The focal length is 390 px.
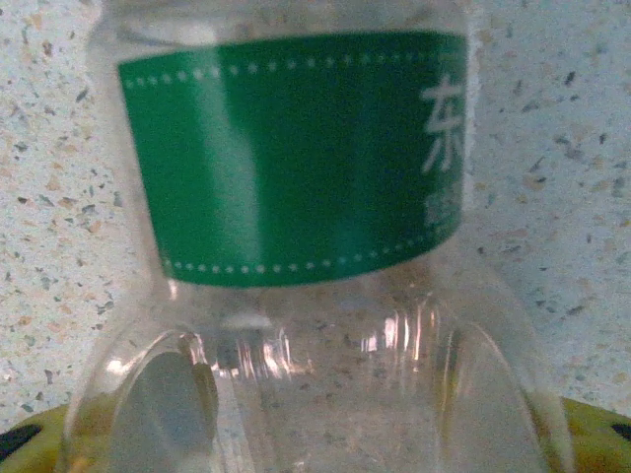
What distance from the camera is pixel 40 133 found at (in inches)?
3.19

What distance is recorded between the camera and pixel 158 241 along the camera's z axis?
0.09 m

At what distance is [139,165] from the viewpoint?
0.268 ft

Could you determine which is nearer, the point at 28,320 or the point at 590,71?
the point at 590,71

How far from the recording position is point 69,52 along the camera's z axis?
7.5cm

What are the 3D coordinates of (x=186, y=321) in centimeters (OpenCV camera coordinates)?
(-3.3, 2.0, 9.7)

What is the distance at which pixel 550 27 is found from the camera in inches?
2.64

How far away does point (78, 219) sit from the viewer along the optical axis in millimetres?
87

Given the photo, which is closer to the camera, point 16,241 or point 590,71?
point 590,71

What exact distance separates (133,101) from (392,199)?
5.5 centimetres

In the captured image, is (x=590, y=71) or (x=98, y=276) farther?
(x=98, y=276)

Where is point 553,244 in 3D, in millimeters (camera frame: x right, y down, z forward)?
(50, 1, 81)

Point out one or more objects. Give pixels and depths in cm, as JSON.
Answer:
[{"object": "green-label bottle", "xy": [296, 158], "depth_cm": 7.4}]

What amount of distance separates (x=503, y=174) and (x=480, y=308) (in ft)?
0.11

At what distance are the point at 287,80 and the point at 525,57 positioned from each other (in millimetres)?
43

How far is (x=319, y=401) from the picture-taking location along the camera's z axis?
11.0cm

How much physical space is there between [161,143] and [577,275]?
0.09 meters

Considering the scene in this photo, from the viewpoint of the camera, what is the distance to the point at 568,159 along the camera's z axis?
0.07 m
